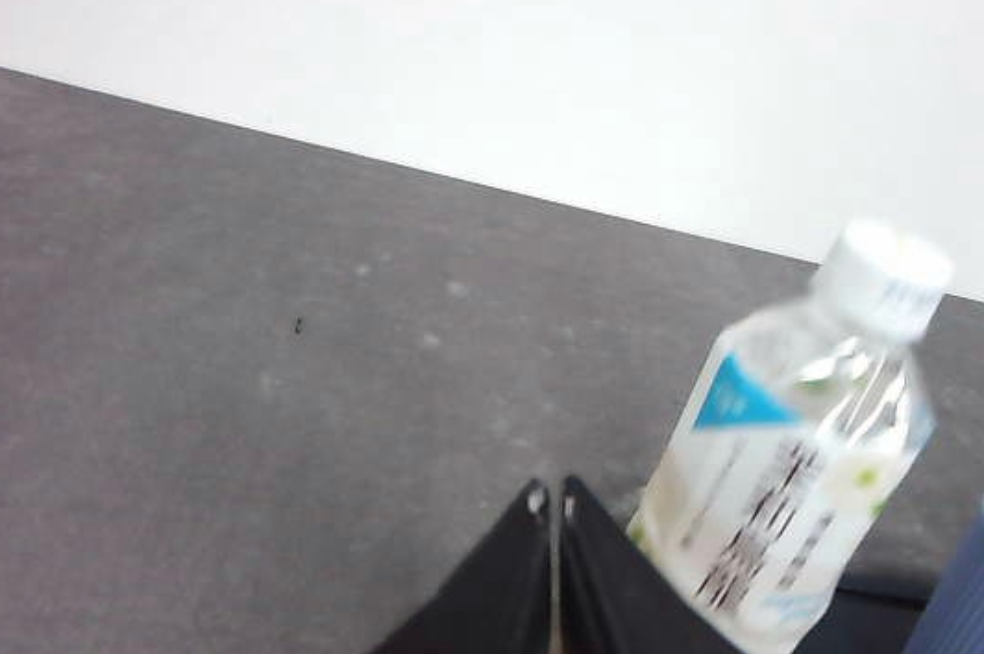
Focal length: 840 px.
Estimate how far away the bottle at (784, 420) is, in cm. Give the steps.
Actual size ≈ 5.9 cm
Edges: (701, 371), (895, 486)
Size in the image = √((895 - 701)² + (486 - 371)²) = 226 px
Depth = focal length · actual size / size in the image = 840 · 5.9 / 226 = 21.9 cm
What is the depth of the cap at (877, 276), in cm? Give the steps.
Actual size ≈ 3.0 cm
Edges: (829, 252), (937, 306)
Size in the image = √((937 - 829)² + (306 - 252)²) = 121 px
Depth = focal length · actual size / size in the image = 840 · 3.0 / 121 = 20.8 cm
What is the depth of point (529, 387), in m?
0.50
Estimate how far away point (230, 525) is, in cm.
34.7
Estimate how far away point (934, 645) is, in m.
0.33
